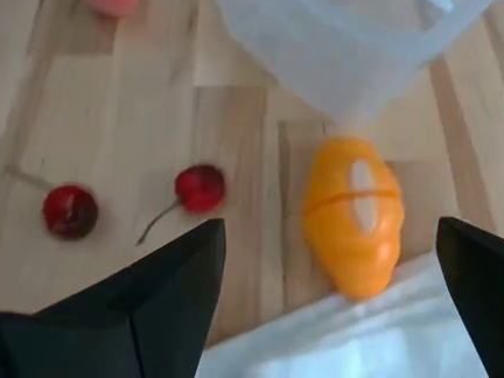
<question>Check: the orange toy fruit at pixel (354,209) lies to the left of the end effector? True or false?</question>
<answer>false</answer>
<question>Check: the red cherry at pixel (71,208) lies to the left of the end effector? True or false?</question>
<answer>true</answer>
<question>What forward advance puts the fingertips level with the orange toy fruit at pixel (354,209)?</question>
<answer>3.9cm or so.</answer>
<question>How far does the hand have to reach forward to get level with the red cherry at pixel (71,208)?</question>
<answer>Around 4.2cm to go.</answer>
